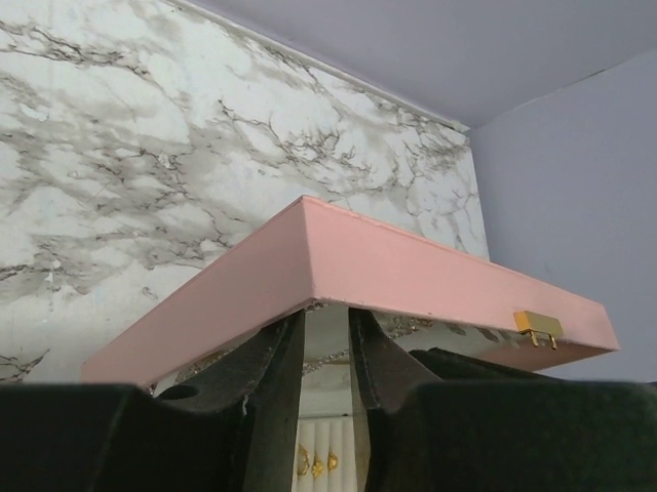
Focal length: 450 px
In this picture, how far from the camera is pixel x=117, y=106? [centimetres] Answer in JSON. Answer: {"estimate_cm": 33.2}
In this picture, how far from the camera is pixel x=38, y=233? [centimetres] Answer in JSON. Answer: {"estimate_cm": 28.0}
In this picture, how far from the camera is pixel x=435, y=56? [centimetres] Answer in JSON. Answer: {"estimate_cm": 53.6}
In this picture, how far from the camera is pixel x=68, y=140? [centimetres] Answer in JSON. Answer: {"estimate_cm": 30.3}
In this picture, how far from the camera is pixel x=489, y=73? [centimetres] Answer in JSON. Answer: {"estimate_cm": 58.7}
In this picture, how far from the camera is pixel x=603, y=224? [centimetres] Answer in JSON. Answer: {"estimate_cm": 60.3}
